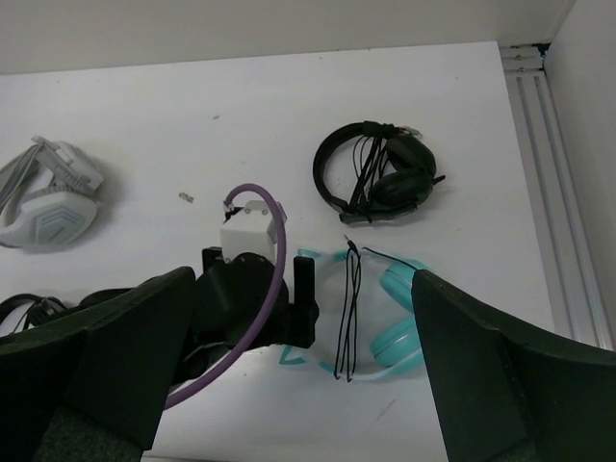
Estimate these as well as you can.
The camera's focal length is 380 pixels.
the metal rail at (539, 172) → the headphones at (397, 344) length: 15 inches
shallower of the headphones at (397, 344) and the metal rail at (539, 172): the headphones
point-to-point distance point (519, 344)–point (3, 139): 38 inches
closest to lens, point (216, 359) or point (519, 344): point (519, 344)
